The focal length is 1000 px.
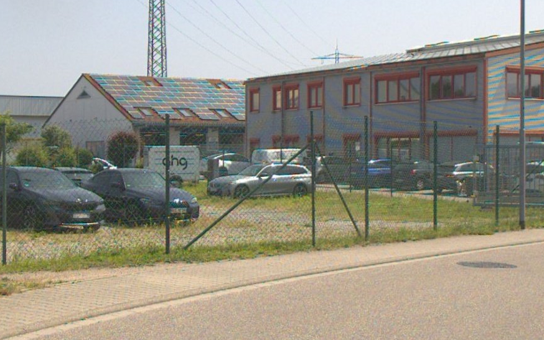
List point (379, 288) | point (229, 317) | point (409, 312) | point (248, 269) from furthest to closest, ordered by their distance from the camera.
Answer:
point (248, 269) → point (379, 288) → point (409, 312) → point (229, 317)

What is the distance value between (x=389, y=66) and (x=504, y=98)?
25.4ft

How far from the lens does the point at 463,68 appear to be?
177ft

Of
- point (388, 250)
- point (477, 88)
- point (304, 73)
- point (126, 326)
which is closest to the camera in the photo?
point (126, 326)

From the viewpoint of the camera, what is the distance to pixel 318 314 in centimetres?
1006

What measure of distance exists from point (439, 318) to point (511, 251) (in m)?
7.43

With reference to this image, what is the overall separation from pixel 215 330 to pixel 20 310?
197 centimetres

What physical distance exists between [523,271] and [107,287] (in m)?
6.03

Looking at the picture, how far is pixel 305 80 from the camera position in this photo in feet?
215

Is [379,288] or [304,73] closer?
[379,288]

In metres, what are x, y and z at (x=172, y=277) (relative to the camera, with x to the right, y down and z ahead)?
(-1.20, 1.23, 12.02)

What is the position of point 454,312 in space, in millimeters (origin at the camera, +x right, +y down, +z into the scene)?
(1857, 1386, 10405)

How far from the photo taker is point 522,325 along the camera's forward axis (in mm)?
9759

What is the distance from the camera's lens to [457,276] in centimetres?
1332

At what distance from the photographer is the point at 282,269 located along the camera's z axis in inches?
520

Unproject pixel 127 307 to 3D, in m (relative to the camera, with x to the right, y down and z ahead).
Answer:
(-1.43, 1.30, 9.89)

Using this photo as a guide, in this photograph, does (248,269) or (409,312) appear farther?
(248,269)

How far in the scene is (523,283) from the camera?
1295cm

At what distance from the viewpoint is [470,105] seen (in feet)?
176

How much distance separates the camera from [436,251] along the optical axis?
16104mm

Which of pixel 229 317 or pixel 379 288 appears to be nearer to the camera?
pixel 229 317

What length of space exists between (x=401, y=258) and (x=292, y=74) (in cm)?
5267

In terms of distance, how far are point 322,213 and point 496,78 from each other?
2335cm
